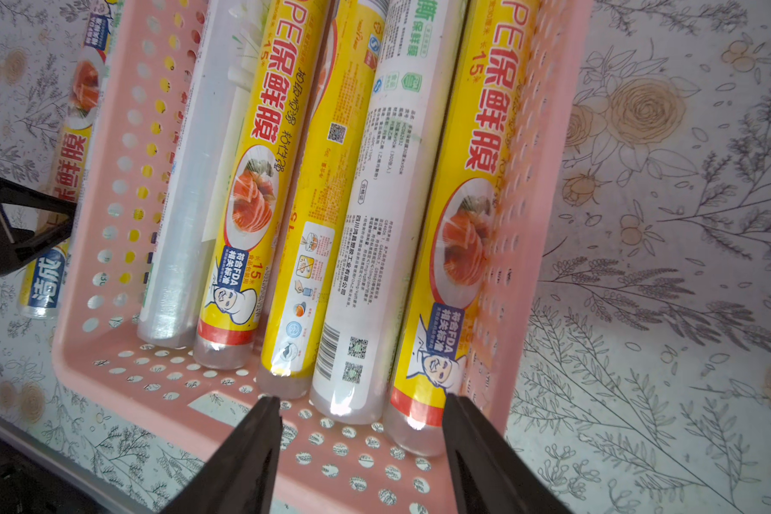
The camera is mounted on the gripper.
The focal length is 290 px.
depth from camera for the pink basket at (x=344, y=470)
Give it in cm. 14.9 cm
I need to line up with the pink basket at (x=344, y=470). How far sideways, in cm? 0.9 cm left
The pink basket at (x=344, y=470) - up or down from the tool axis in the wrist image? Down
